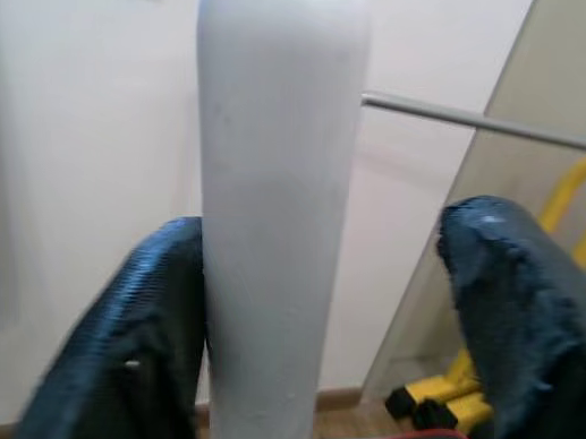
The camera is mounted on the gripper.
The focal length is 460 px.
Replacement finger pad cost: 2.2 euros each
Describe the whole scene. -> A pale, smooth cylindrical object stands upright between two dark gripper fingers, in front of a plain light wall. A thin metal rod runs across the upper right, and part of some yellow equipment with black ends is visible at the lower right.
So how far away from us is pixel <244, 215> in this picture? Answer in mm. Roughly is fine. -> 68 mm
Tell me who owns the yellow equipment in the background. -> Can't tell from the photo.
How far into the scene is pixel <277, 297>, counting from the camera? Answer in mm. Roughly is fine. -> 74 mm
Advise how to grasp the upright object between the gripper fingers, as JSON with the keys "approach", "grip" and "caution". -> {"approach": "keep the fingers on opposite sides of the object", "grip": "close evenly with gentle force", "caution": "the smooth, rounded surface may slip"}
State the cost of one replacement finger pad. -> One replacement finger pad costs 2.2 euros.
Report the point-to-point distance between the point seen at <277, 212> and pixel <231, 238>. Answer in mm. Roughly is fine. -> 9 mm
